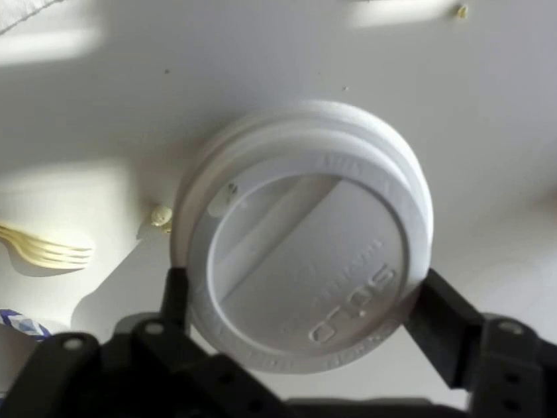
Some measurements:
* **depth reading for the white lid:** 15 centimetres
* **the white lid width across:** 8 centimetres
